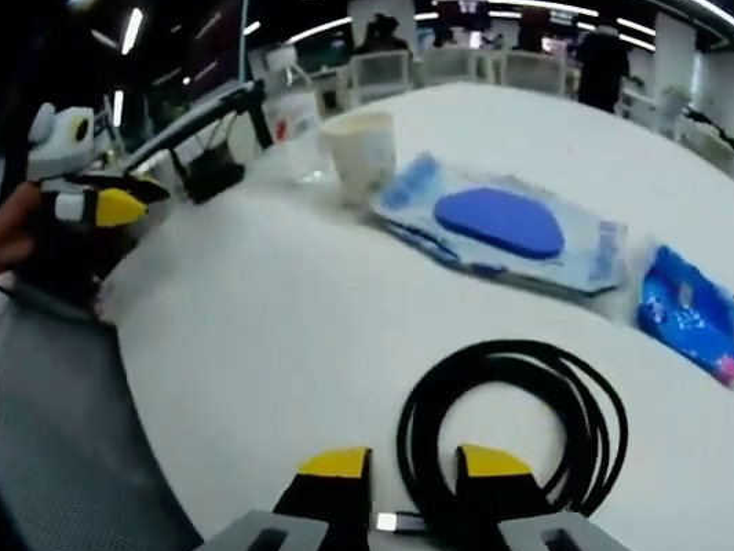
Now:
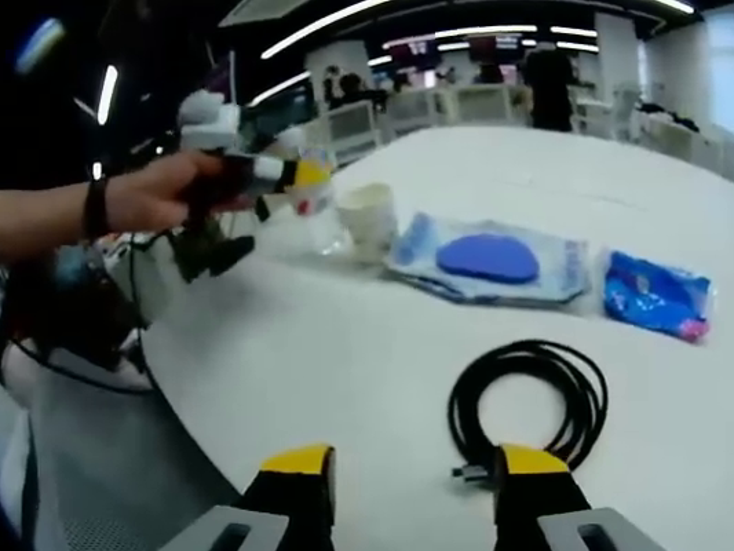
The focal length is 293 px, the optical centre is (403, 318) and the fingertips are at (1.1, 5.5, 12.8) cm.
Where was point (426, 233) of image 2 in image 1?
[429, 178]
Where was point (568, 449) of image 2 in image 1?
[562, 502]
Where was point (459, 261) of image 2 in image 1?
[463, 216]
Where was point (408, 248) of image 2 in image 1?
[402, 192]
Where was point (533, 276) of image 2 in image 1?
[555, 253]
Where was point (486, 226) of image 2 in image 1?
[506, 181]
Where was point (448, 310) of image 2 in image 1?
[436, 275]
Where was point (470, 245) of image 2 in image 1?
[481, 200]
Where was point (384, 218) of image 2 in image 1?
[375, 150]
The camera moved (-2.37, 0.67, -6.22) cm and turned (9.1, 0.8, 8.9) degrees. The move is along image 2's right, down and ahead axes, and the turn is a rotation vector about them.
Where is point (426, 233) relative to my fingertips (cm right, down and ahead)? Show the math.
In image 1: (429, 178)
Lens distortion: small
Without the rotation = (429, 178) rotated by (-9.1, -0.8, -8.9) degrees = (406, 230)
Disparity in x = 406 − 426 = -20 px
Pixels from centre = 406 − 403 = 3 px
Depth = (focal length × move right − pixels from centre × move ahead) ÷ disparity = (293 × (-2.37) − 3 × (-6.22)) ÷ (-20) = (-694.41 − (-18.66)) ÷ (-20) = -675.75 ÷ (-20) = 33.8 cm
Right of the camera ≈ 2.7 cm
Down from the camera ≈ -10.1 cm
From the fingertips = (right, down, depth) − fingertips = (2.7, -10.1, 33.8) − (1.1, 5.5, 12.8) = (1.6, -15.6, 21.0) cm
Between the fingers? no
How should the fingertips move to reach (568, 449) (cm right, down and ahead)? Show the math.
In image 1: (562, 502)
Lens distortion: too large to triangulate
Depth by eye ≈ 14.5 cm
Right of the camera ≈ 10.1 cm
Down from the camera ≈ 8.0 cm
From the fingertips = (right, down, depth) − fingertips = (10.1, 8.0, 14.5) − (1.1, 5.5, 12.8) = (9.0, 2.5, 1.7) cm
Between the fingers? no
